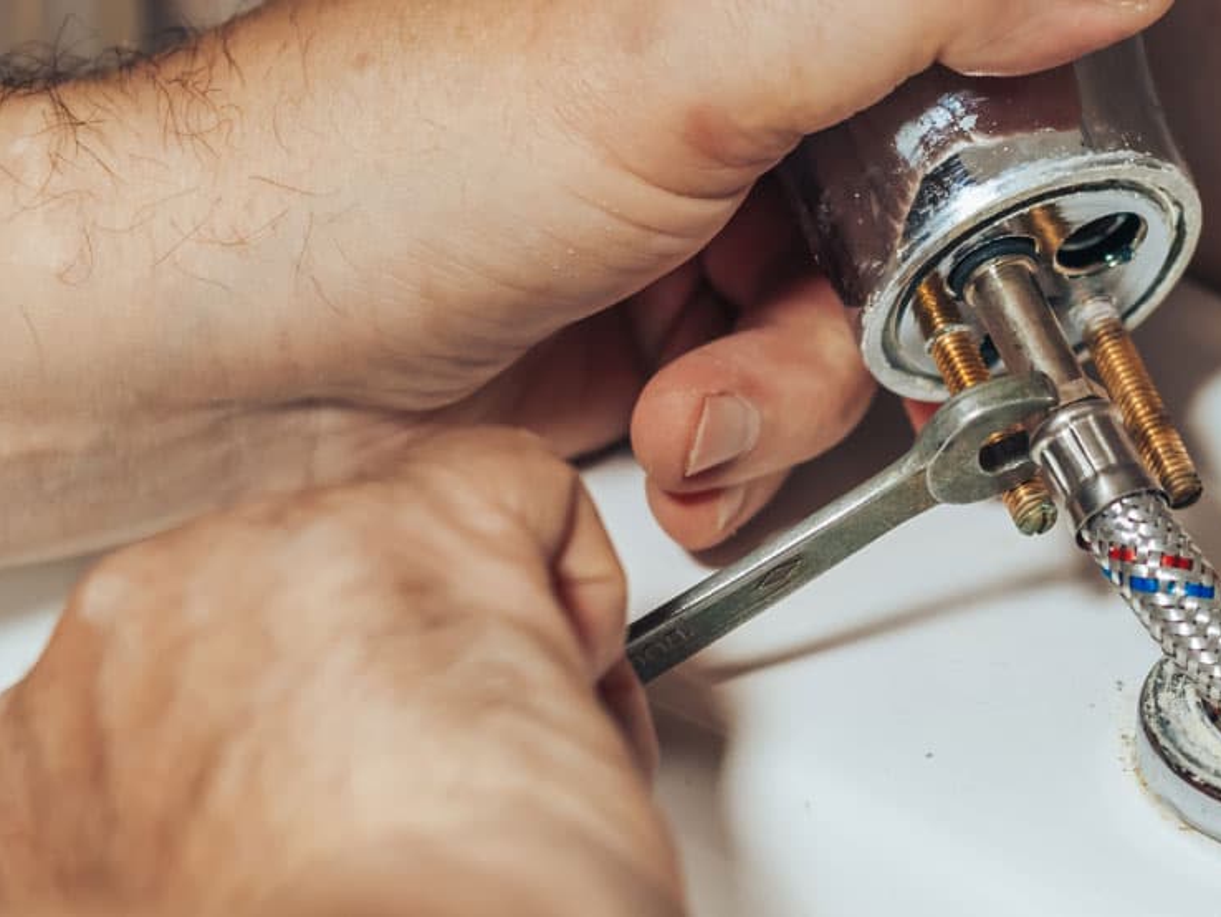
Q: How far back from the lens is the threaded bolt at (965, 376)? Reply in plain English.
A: From the viewpoint of this photo, the threaded bolt at (965, 376) is 14.9 inches away.
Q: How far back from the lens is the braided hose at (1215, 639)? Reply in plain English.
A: From the viewpoint of this photo, the braided hose at (1215, 639) is 14.3 inches away.
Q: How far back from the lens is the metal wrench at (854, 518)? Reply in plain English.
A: From the viewpoint of this photo, the metal wrench at (854, 518) is 15.3 inches away.
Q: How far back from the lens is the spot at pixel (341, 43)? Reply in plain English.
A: From the viewpoint of this photo, the spot at pixel (341, 43) is 16.5 inches away.
